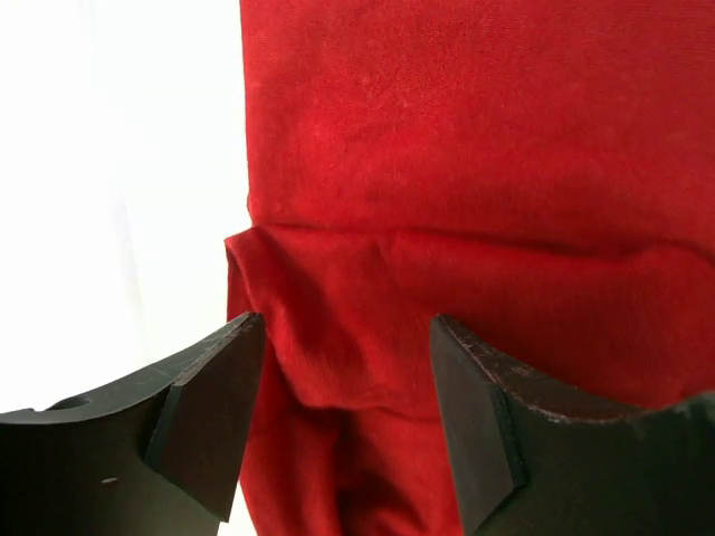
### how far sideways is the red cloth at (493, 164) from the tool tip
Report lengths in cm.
4.6 to the right

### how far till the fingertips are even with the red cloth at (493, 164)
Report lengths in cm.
2.7

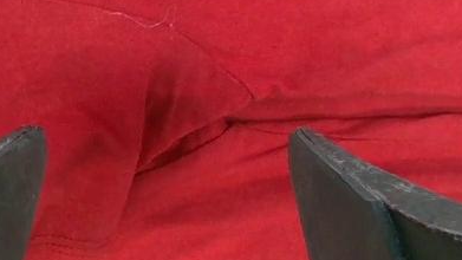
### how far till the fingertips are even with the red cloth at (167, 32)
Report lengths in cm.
5.7

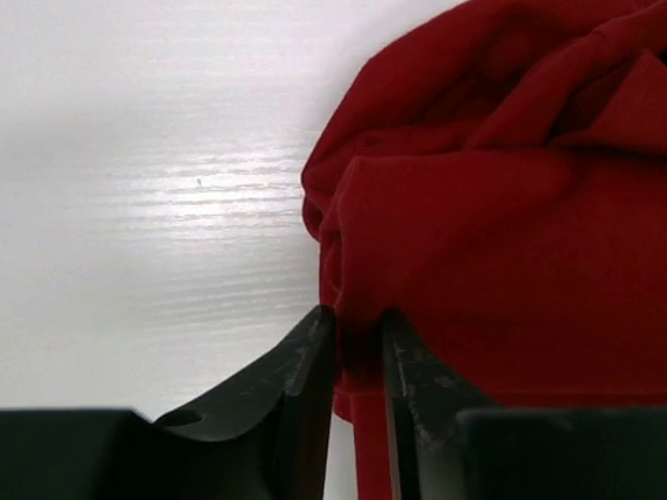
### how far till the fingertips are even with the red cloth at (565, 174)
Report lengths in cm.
2.9

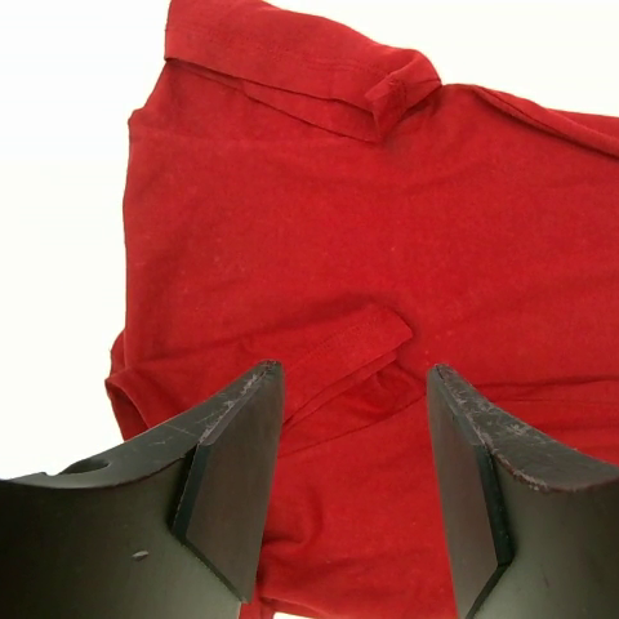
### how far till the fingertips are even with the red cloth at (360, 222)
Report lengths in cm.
16.8

